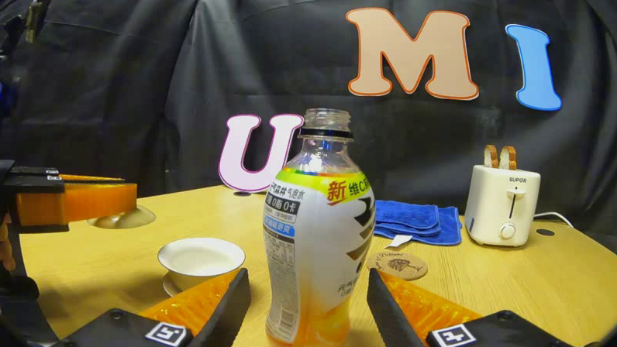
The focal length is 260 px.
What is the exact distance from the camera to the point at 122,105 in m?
0.73

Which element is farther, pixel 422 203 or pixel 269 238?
pixel 422 203

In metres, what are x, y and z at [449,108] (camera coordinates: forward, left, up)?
(0.566, -0.380, 0.195)

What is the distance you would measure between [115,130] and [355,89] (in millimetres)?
898

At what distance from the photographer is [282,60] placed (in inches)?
29.73

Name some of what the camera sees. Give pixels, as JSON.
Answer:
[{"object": "lid", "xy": [122, 217]}, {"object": "desk", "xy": [554, 284]}]

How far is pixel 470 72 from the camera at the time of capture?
0.51 metres

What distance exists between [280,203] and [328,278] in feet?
0.17

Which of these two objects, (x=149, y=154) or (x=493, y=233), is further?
(x=149, y=154)

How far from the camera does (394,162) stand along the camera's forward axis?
26.22 inches

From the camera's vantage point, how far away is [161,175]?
91.8 cm

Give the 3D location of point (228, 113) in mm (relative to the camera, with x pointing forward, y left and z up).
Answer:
(883, 307, 258)

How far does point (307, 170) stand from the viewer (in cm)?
11.5

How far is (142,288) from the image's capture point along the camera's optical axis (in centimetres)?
22.3

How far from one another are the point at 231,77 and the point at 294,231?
901 millimetres

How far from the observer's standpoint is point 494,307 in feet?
0.62

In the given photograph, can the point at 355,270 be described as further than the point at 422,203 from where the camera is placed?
No

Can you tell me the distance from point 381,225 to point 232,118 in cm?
68.1
